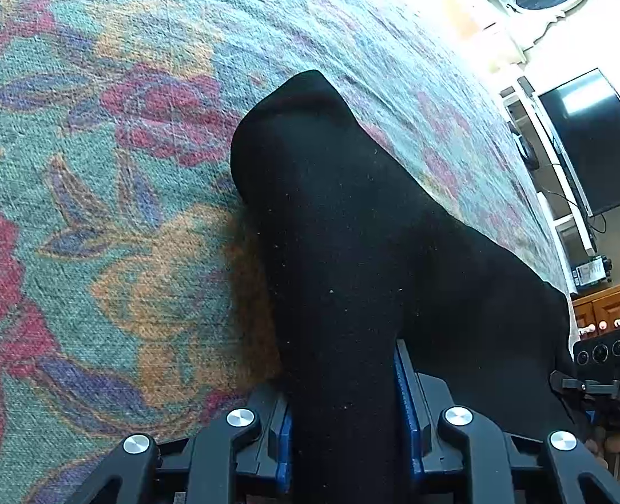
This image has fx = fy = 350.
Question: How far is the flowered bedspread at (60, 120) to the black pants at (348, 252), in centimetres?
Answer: roughly 12.1cm

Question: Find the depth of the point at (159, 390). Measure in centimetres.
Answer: roughly 9.9cm

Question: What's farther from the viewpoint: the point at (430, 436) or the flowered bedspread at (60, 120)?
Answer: the flowered bedspread at (60, 120)

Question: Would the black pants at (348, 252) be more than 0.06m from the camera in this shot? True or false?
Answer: true

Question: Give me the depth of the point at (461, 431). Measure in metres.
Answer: roughly 0.069m

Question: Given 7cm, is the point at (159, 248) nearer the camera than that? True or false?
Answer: false

